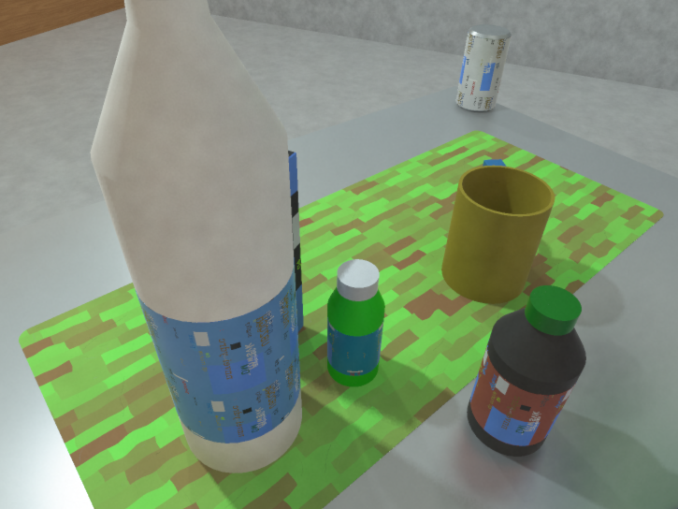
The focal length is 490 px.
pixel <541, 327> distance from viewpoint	296 mm
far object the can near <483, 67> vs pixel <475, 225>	The can near <483, 67>
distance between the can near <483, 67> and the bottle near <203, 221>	682 mm
